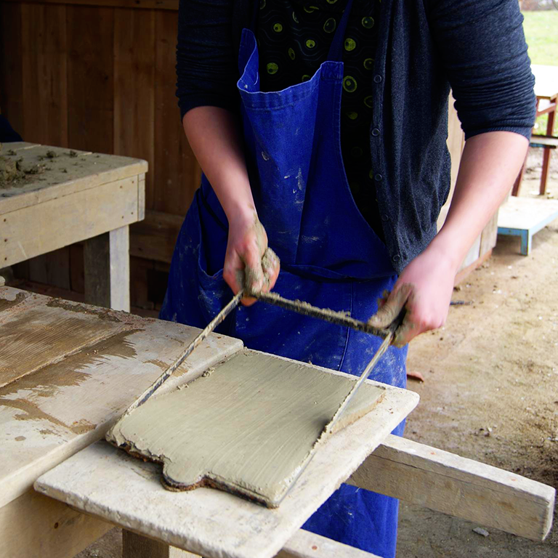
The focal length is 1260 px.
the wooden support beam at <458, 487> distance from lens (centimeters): 165
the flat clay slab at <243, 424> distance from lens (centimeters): 160
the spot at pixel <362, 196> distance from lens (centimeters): 204
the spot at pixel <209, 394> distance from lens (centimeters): 168
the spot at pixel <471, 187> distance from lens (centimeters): 183
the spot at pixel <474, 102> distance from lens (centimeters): 187
